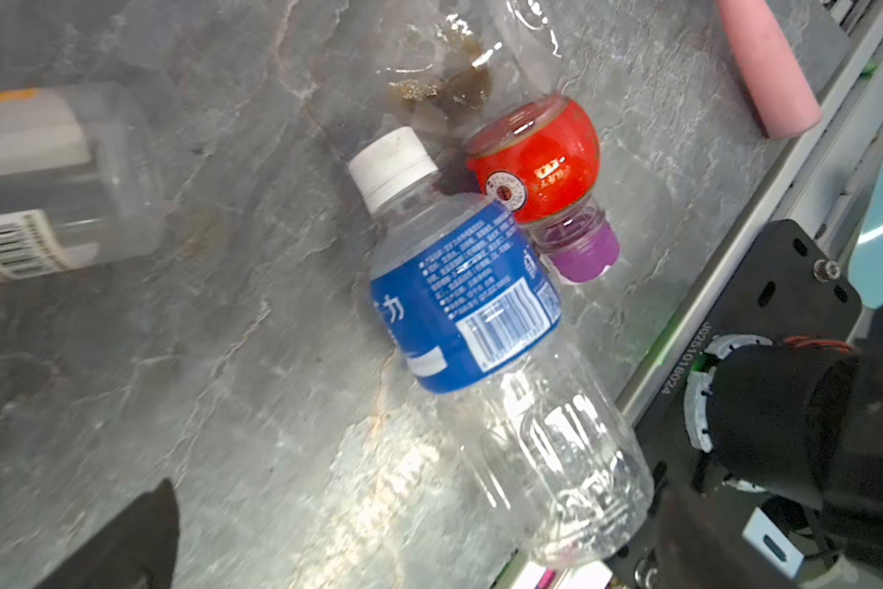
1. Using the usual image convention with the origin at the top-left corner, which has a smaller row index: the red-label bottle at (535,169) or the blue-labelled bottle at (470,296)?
The red-label bottle
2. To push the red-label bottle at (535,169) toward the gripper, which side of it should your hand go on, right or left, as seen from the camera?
Right
